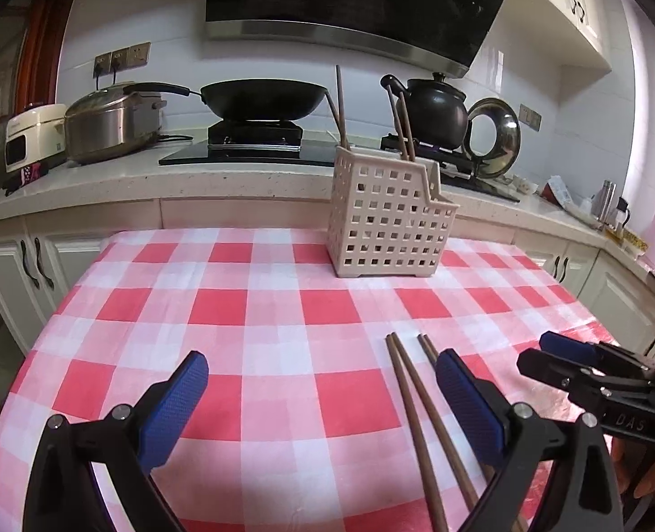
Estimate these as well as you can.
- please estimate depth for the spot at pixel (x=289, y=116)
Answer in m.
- about 0.559 meters
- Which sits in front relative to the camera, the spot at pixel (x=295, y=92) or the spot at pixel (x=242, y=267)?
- the spot at pixel (x=242, y=267)
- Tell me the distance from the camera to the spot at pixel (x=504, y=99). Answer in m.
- about 0.902 meters
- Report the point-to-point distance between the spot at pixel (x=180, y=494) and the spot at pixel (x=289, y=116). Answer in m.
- about 0.657 meters
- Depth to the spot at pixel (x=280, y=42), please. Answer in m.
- about 0.708 meters
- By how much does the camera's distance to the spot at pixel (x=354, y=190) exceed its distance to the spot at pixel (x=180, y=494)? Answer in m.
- about 0.176 meters
